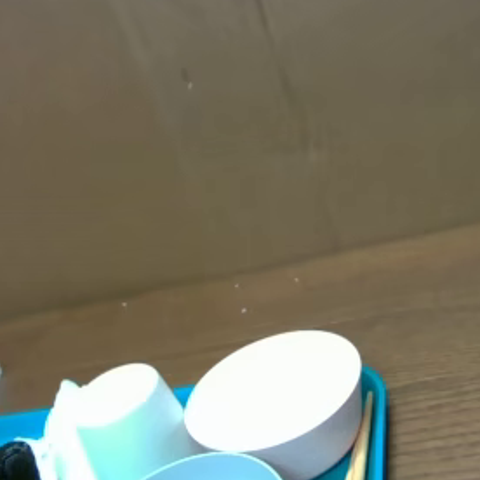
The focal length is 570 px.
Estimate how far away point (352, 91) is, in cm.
56.4
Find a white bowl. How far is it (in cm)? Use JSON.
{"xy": [272, 407], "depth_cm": 35.2}
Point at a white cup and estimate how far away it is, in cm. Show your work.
Position in the image: (133, 433)
Opposite edges: (83, 449), (181, 407)
Size in the image = √((181 - 83)² + (449 - 407)²) = 107 px
True size ≈ 6.1 cm
Depth = focal length · true size / size in the image = 570 · 6.1 / 107 = 32.5 cm
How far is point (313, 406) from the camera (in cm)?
33.5
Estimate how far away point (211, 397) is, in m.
0.39
